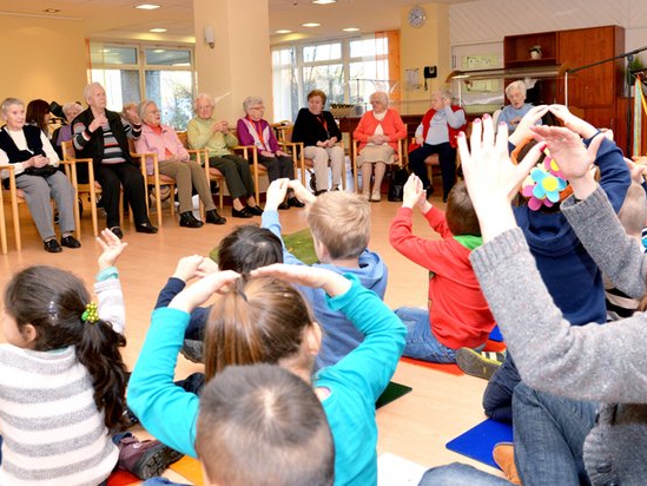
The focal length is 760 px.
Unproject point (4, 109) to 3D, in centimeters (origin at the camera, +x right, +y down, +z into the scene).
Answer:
(-242, -101, 578)

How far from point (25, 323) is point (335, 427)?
945 millimetres

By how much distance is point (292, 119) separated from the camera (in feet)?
54.9

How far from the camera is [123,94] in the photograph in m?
14.6

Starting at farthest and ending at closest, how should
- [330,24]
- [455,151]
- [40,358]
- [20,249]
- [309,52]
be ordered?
[309,52], [330,24], [455,151], [20,249], [40,358]

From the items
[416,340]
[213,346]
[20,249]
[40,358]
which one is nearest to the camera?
[213,346]

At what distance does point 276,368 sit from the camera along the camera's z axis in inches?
38.8

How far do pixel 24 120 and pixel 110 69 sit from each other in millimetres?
8859

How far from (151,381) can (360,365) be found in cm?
38

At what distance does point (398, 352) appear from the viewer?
1.52m

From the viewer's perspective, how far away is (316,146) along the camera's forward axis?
8251 mm

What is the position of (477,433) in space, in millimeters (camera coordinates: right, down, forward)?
(479, 590, 2348)

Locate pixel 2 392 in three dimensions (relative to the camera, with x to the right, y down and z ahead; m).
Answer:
(-0.77, 0.36, 1.82)

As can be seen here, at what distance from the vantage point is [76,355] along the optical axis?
190 centimetres

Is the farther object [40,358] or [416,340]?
[416,340]

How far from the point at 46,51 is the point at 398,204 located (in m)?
6.45

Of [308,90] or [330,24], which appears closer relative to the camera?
[330,24]

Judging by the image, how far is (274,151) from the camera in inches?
306

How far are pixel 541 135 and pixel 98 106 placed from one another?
561 cm

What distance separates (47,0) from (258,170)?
436 centimetres

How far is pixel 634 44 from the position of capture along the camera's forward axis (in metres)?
9.40

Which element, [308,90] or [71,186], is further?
[308,90]

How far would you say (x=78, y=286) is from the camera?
195 cm
